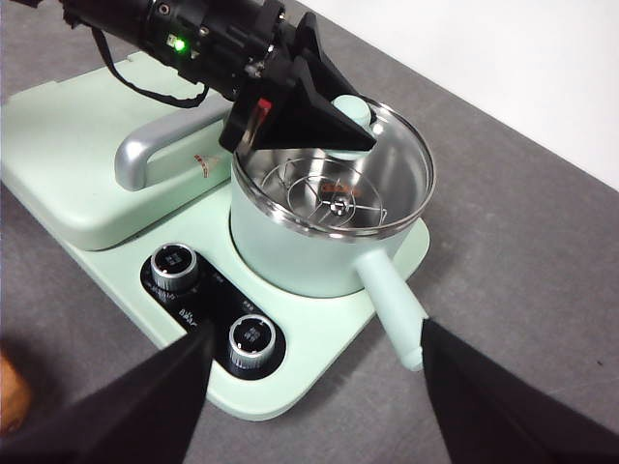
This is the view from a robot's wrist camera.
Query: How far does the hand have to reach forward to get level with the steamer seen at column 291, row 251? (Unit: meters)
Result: Approximately 0.181 m.
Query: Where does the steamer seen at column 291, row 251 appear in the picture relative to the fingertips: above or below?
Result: In the picture, the steamer seen at column 291, row 251 is above the fingertips.
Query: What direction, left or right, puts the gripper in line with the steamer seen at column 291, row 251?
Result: Left, that's it.
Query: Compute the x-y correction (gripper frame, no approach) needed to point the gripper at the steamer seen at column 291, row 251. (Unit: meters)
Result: Move 0.019 m to the left and 0.055 m down.
